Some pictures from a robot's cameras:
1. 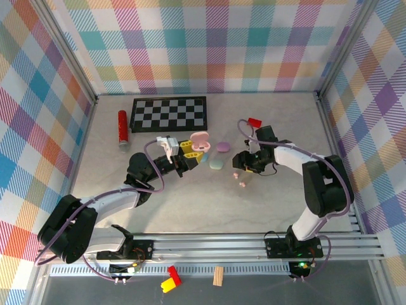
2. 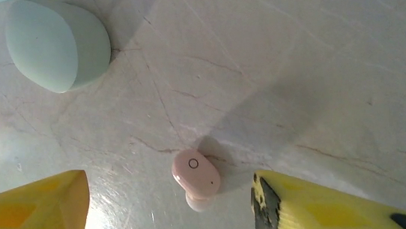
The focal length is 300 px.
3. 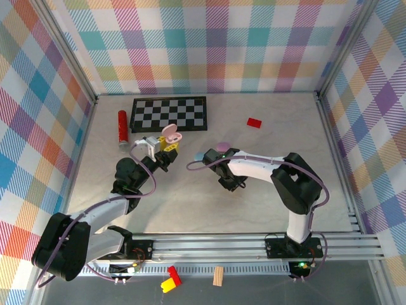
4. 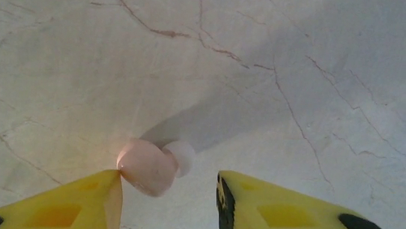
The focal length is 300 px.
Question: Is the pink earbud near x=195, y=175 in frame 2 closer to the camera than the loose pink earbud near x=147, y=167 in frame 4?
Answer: No.

